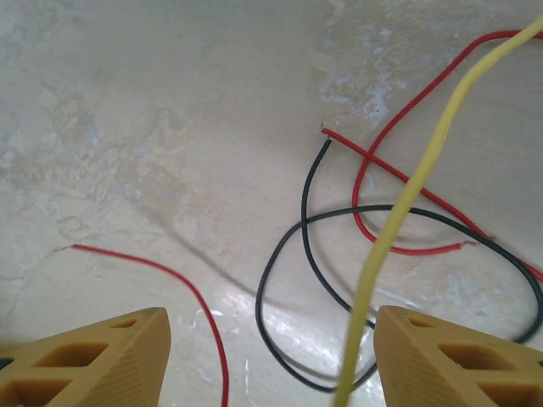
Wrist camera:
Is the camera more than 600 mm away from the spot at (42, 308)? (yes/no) No.
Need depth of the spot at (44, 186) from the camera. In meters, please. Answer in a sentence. The spot at (44, 186) lies at roughly 0.298 m from the camera.
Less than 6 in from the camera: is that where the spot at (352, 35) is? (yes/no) No.
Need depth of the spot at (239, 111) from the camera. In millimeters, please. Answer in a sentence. Seen from the camera, the spot at (239, 111) lies at a depth of 222 mm.
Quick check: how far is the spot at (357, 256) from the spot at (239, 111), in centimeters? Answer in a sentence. The spot at (357, 256) and the spot at (239, 111) are 11.9 cm apart.
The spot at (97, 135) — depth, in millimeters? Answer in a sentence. The spot at (97, 135) is at a depth of 273 mm.
